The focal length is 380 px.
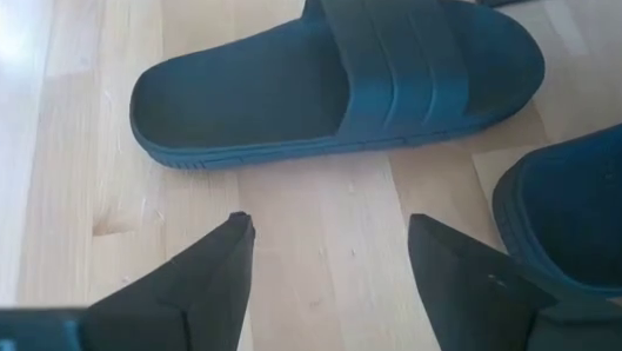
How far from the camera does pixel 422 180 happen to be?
0.739 ft

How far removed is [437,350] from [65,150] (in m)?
0.26

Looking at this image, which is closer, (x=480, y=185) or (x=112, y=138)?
(x=480, y=185)

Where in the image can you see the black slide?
(335, 74)

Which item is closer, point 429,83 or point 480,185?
point 429,83

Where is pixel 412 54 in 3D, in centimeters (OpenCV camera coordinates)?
(5.2, -6.2, 19.9)

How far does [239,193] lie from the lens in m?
0.23

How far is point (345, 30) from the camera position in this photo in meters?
0.20

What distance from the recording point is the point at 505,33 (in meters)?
0.23

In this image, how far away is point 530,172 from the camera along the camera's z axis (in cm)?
19.2

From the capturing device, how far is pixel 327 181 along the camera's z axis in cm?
23.1

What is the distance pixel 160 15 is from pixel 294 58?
13.4 cm

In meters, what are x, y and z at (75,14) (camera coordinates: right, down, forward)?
(-0.194, -0.132, 0.307)

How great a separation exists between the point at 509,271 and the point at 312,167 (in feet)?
0.55

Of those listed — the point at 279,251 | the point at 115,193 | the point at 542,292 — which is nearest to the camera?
the point at 542,292

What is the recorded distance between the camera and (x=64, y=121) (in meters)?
0.27

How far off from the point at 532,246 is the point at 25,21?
40.0 cm

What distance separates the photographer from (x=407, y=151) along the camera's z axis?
233 millimetres
